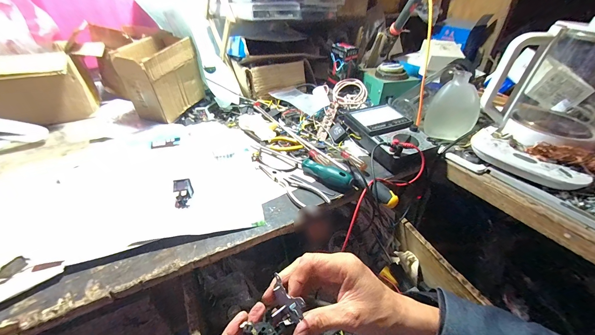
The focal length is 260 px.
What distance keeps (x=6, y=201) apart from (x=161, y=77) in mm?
324

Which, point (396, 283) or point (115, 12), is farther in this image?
point (115, 12)

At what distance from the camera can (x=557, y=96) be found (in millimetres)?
543

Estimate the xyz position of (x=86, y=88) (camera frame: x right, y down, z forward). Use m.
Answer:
(-0.474, -0.177, 0.592)

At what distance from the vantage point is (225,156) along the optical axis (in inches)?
19.89

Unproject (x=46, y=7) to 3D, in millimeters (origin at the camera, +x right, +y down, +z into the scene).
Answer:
(-564, -358, 592)

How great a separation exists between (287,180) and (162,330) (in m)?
0.309

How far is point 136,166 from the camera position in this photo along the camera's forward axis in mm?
477

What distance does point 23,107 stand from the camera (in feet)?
1.825

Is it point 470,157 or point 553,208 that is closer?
point 553,208

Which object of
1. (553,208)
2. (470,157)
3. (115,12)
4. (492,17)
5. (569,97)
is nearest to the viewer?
(553,208)

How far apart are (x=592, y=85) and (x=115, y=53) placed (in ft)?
3.126

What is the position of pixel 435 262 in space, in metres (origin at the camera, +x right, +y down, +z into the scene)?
(0.229, 0.157, 0.438)

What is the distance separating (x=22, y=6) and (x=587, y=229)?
1.098 meters

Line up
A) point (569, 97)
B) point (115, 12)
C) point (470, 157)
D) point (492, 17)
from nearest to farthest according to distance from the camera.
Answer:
point (470, 157), point (569, 97), point (115, 12), point (492, 17)

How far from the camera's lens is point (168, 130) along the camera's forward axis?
56.6 centimetres

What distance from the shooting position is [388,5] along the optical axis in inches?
31.68

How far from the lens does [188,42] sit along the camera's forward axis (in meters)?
0.585

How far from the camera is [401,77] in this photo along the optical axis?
25.34 inches

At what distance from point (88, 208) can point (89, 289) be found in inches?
5.80

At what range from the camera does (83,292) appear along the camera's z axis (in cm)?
29.8

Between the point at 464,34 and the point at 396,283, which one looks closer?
the point at 396,283

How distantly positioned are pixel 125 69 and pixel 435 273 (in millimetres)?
688
